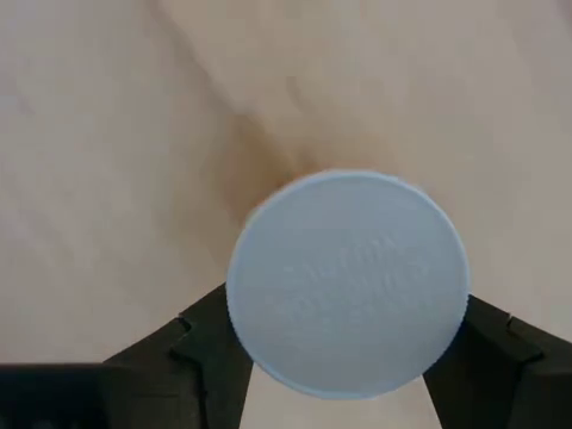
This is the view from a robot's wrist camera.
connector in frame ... NO
